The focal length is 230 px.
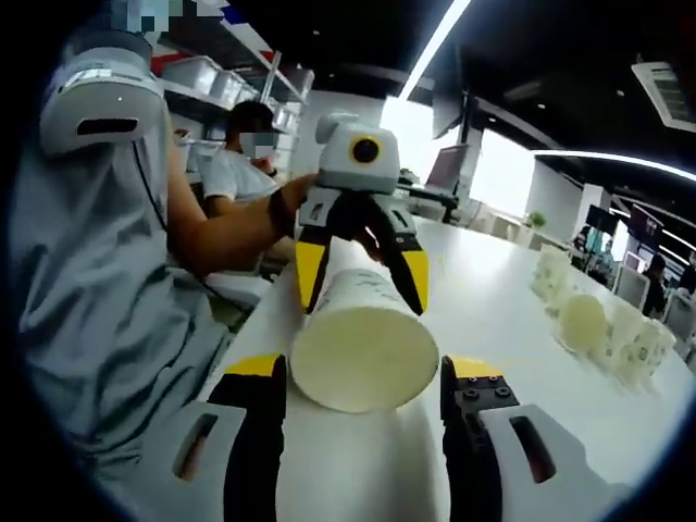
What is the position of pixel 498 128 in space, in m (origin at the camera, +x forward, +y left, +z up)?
(3.999, -3.177, 2.851)

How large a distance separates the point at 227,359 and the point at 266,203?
25.0 centimetres

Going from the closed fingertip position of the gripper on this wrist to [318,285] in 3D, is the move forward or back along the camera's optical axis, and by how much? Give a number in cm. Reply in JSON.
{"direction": "forward", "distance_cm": 3.5}

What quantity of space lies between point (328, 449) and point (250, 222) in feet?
1.01

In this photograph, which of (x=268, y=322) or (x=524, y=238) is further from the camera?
(x=524, y=238)

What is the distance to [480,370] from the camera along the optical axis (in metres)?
0.08

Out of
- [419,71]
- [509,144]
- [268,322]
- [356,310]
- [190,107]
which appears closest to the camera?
[356,310]

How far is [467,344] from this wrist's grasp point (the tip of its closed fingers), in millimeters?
117

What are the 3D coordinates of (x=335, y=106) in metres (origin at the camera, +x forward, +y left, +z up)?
(4.185, 0.511, 3.149)

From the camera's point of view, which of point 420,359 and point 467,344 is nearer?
point 420,359

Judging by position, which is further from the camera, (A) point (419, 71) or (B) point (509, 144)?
(B) point (509, 144)

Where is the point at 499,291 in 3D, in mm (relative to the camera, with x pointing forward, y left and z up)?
(325, -230, -63)

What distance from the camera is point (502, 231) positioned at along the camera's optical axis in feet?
13.84

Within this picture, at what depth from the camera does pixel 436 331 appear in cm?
20.8

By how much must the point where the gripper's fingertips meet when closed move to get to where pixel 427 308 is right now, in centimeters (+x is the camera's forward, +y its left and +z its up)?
(11.9, -6.6, -0.6)

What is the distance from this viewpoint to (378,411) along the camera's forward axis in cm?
11.6

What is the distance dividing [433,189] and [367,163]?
840 millimetres

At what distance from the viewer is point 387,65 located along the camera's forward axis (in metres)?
2.95

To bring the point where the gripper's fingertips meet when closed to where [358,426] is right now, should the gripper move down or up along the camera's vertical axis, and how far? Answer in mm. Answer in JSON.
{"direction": "down", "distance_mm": 43}

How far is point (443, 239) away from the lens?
575mm

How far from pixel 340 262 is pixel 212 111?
1.85 metres

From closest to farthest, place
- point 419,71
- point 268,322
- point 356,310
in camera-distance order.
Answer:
1. point 356,310
2. point 268,322
3. point 419,71

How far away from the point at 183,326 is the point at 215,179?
78.3 cm

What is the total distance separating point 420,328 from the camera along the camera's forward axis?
97mm

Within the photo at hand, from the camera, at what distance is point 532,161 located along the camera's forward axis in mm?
4092

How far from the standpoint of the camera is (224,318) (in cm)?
34.5

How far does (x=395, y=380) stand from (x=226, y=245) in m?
0.32
